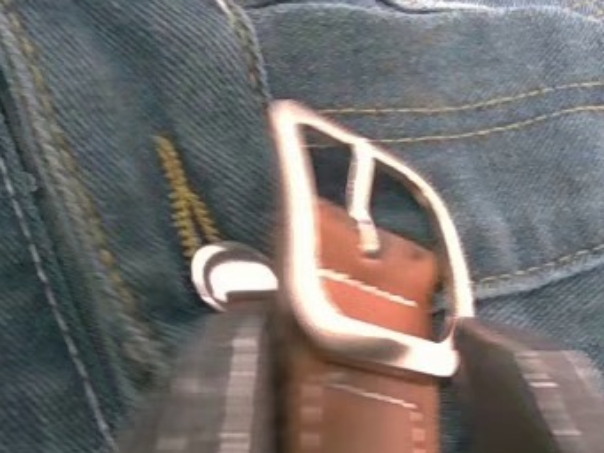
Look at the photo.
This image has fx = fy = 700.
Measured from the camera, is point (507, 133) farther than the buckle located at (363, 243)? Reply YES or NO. YES
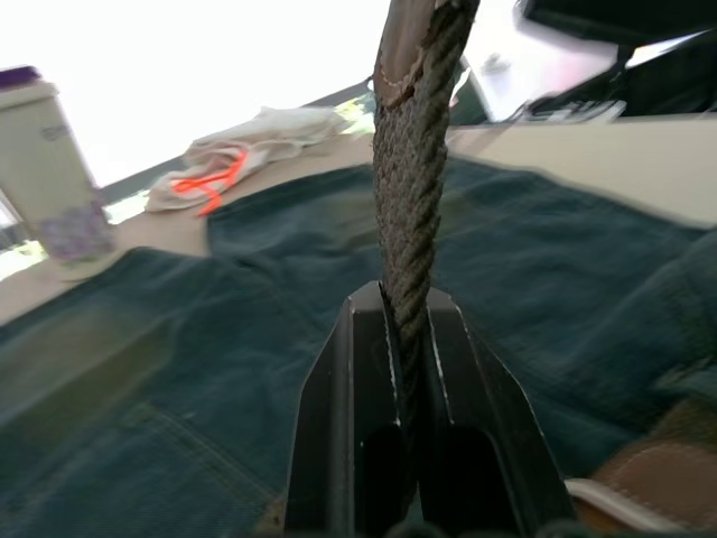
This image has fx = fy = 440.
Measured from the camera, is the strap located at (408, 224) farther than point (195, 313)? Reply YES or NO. NO
